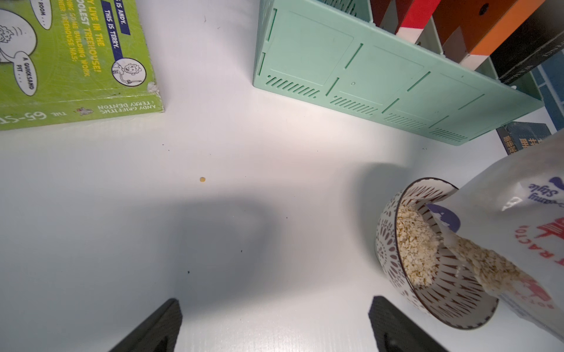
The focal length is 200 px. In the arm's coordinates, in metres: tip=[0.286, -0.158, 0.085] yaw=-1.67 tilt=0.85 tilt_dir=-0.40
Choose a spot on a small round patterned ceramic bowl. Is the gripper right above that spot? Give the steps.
Small round patterned ceramic bowl: pixel (455, 299)
Where the gripper would land: (247, 284)
Offset right in the image ≈ 0.175 m
Offset up in the image ≈ -0.013 m
Image right, in the arm's axes = (cos(yaw), sin(yaw)) = (cos(-1.67), sin(-1.67)) = (-0.099, -0.995)
Image up, in the arm's axes = (-sin(yaw), cos(yaw)) = (0.995, -0.099)
Move = offset right · image right + offset up · image up = 0.175 · (-0.099, -0.995) + (-0.013) · (0.995, -0.099) = (-0.030, -0.173) m
Goal = tip + move = (0.286, -0.158) + (-0.030, -0.173) = (0.256, -0.331) m
Length of the move = √((-0.030)² + (-0.173)²) = 0.176 m
Lined up (within 0.02 m)? 0.176 ≥ 0.02, so no
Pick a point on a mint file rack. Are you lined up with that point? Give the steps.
Mint file rack: pixel (332, 61)
Where the gripper would land: (247, 284)
Offset right in the image ≈ 0.060 m
Offset up in the image ≈ 0.182 m
Image right, in the arm's axes = (cos(yaw), sin(yaw)) = (cos(-1.67), sin(-1.67)) = (-0.099, -0.995)
Image up, in the arm's axes = (-sin(yaw), cos(yaw)) = (0.995, -0.099)
Move = offset right · image right + offset up · image up = 0.060 · (-0.099, -0.995) + 0.182 · (0.995, -0.099) = (0.175, -0.078) m
Goal = tip + move = (0.286, -0.158) + (0.175, -0.078) = (0.461, -0.236) m
Length of the move = √(0.175² + (-0.078)²) = 0.192 m
Lined up (within 0.02 m)? 0.192 ≥ 0.02, so no
